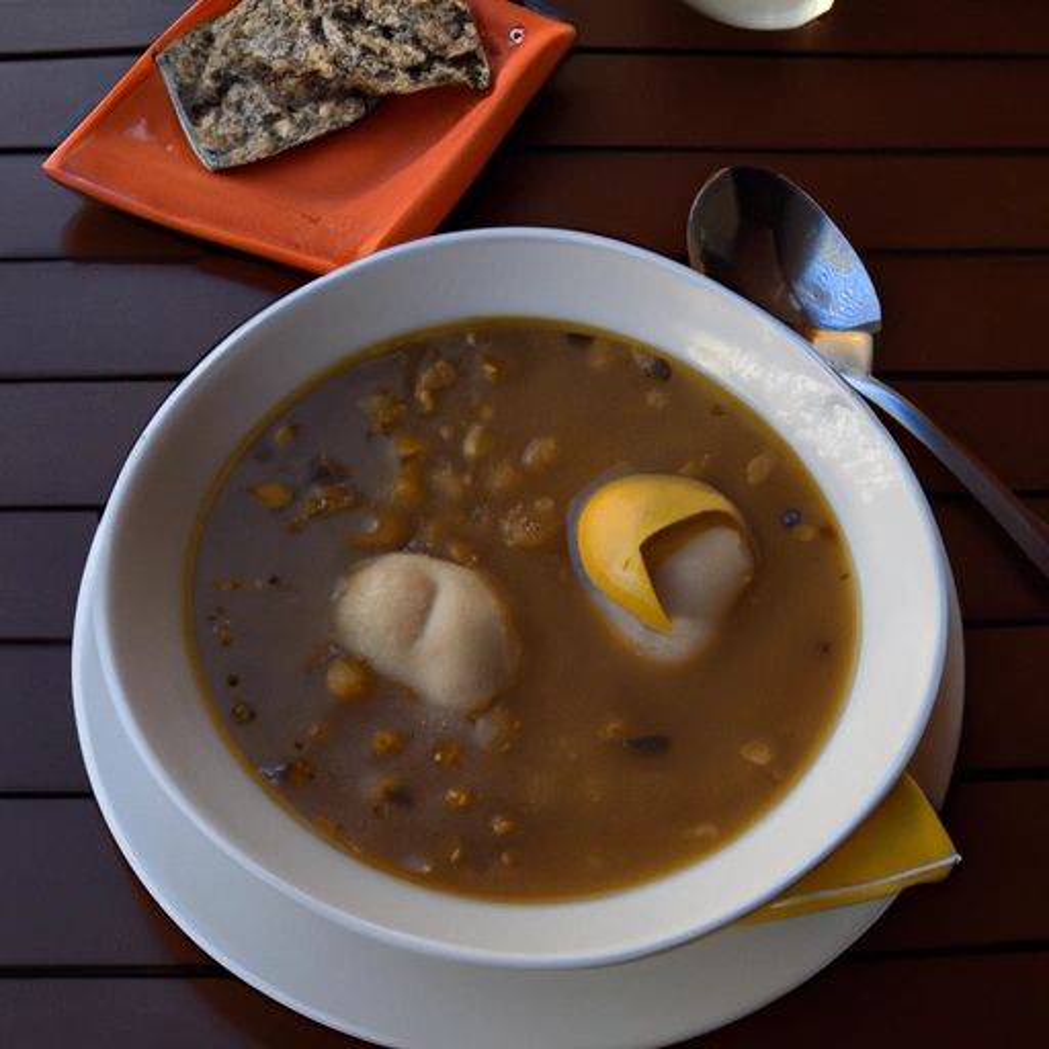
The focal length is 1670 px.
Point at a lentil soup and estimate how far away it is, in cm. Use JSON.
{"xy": [568, 677], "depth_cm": 40.3}
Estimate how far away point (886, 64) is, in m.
0.514
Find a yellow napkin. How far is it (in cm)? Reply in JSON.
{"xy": [873, 859], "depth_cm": 37.5}
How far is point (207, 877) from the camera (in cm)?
38.5
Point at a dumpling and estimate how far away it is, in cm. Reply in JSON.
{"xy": [662, 562], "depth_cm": 40.6}
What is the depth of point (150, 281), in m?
0.475
